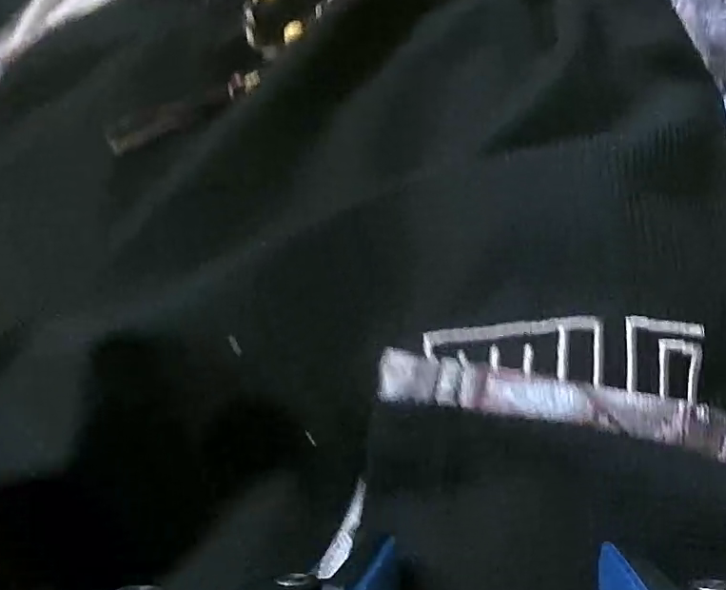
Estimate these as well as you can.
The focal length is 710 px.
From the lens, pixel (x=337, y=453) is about 19 centimeters away.
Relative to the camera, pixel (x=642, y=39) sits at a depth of 26 centimeters.
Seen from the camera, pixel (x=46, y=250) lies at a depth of 27 centimeters.
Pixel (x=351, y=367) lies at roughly 20 centimeters from the camera.
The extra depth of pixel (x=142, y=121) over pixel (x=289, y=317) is 10 centimeters.
